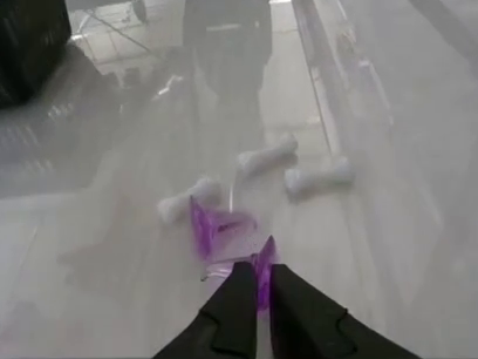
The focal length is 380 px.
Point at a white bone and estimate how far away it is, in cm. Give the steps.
Pixel: (205, 191)
Opposite edges: (159, 214), (218, 183)
Size in the image = sqrt((218 - 159)^2 + (214 - 183)^2) = 67 px
Actual size: about 2.5 cm
Distance = focal length * actual size / size in the image = 380 * 2.5 / 67 = 14.2 cm
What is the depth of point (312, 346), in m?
0.07
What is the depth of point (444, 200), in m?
0.13
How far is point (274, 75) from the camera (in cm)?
19.3
